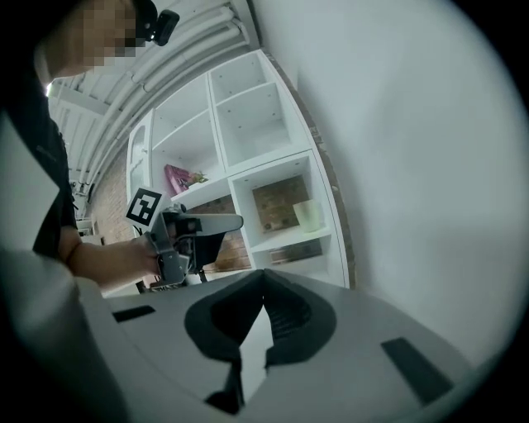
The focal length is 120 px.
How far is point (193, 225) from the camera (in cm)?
17.3
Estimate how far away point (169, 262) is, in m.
0.153
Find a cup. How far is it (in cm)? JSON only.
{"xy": [307, 216], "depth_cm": 37.0}
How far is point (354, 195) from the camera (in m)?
0.462
